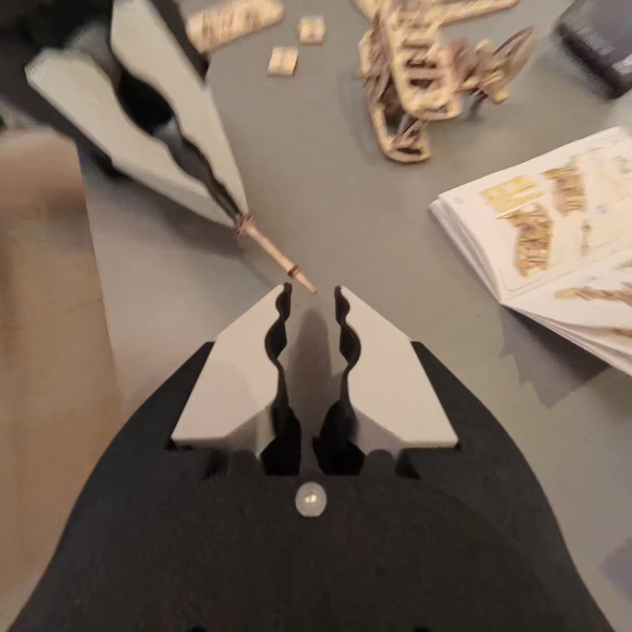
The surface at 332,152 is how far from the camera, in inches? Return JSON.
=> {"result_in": 8.8}
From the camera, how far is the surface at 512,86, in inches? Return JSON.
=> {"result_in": 10.0}
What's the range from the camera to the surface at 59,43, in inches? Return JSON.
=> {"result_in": 4.7}
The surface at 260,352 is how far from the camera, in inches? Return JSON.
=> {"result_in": 3.5}
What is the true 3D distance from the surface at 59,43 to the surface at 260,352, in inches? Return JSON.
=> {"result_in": 6.7}
